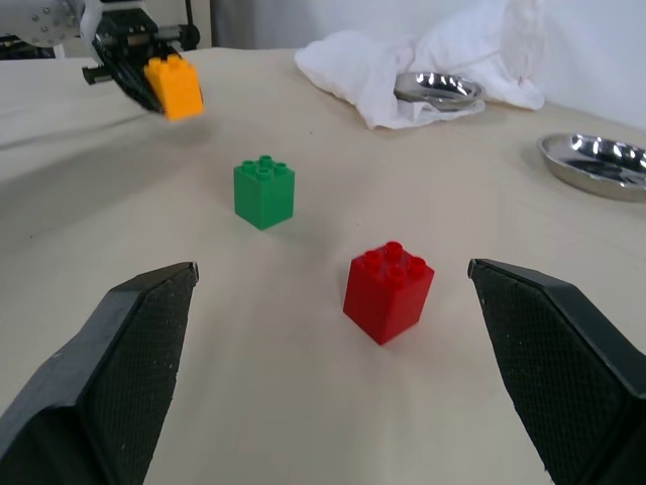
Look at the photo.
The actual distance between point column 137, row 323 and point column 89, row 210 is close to 26.0 cm.
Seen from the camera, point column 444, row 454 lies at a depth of 16.1 cm.
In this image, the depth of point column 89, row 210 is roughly 28.8 cm.
